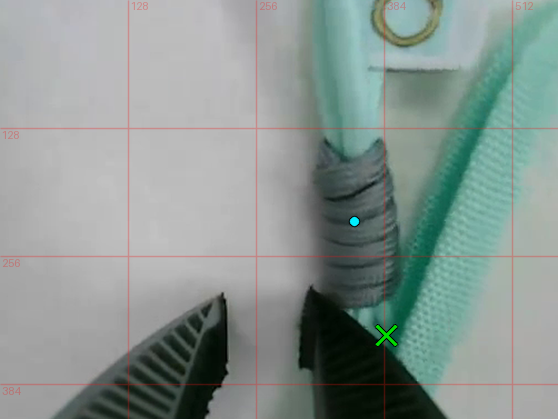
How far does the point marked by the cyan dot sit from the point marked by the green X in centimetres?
3.5
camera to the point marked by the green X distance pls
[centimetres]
13.9
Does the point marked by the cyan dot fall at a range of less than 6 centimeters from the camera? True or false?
False.
